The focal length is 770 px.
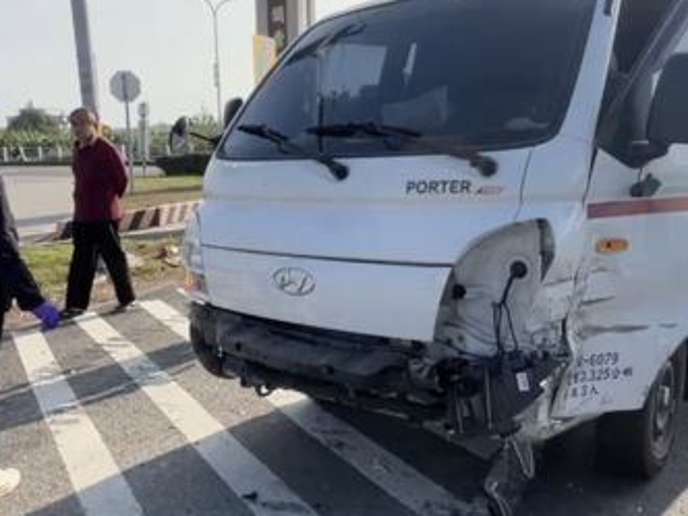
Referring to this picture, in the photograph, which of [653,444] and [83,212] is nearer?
[653,444]

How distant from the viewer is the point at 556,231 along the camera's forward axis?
109 inches

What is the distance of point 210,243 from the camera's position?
12.1 ft

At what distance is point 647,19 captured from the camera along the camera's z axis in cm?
359

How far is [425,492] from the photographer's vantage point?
12.1 ft

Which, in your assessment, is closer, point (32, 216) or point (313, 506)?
point (313, 506)

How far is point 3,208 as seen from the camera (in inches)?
133

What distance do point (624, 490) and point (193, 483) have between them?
82.8 inches

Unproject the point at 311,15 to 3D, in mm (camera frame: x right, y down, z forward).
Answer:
(-847, -6343, 20689)

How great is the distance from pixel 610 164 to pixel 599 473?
1.60m

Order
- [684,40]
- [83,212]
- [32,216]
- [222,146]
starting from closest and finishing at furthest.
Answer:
[684,40], [222,146], [83,212], [32,216]

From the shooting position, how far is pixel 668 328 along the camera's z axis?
3.43 metres

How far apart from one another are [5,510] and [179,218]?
10737 mm

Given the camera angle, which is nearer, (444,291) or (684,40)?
(444,291)

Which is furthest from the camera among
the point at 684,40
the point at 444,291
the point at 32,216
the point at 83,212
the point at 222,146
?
the point at 32,216

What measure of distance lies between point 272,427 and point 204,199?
1435mm

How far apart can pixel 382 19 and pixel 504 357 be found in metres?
2.05

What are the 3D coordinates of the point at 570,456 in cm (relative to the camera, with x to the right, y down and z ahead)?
(118, 104, 397)

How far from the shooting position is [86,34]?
38.2 feet

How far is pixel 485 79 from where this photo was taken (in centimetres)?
332

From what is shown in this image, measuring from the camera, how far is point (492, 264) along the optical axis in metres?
2.86

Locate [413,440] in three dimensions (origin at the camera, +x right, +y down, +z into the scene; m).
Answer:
(0.39, 1.02, 4.26)

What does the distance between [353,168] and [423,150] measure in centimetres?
33
